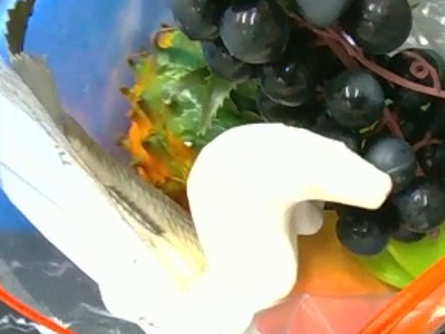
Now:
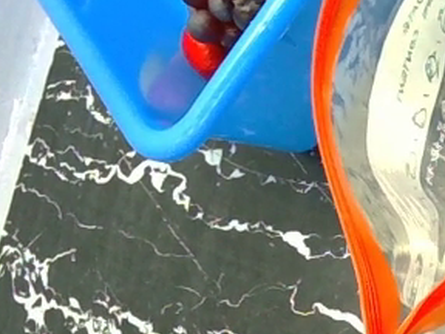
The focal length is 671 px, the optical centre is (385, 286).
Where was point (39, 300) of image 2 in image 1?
out of view
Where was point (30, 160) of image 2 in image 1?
out of view
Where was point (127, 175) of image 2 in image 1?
out of view
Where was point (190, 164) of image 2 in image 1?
out of view
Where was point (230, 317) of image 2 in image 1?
out of view
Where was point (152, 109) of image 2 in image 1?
out of view
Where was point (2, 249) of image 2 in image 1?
out of view
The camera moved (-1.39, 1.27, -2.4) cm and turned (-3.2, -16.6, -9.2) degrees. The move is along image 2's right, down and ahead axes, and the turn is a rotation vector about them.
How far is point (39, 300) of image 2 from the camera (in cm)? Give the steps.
Match in image 1: out of view, so can't triangulate
Estimated depth ≈ 60.1 cm
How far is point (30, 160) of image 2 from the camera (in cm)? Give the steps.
Match in image 1: out of view, so can't triangulate
Estimated depth ≈ 63.2 cm
